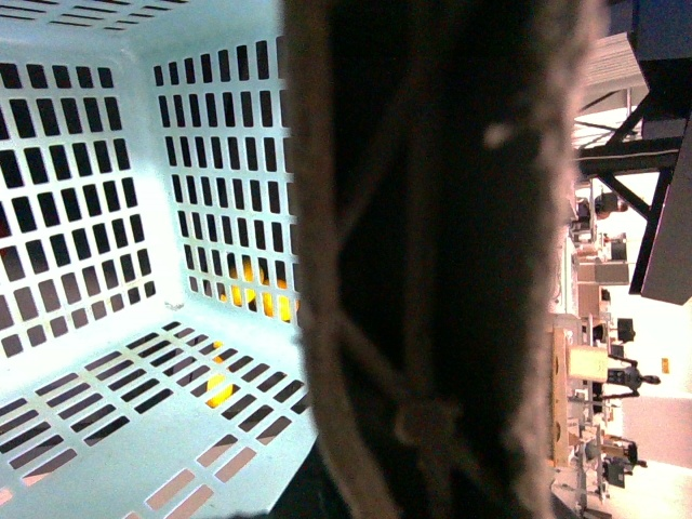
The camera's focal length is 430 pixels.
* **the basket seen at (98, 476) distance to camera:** 5 cm
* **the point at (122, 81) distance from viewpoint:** 27 cm
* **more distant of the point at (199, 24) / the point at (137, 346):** The point at (137, 346)
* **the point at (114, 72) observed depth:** 26 cm
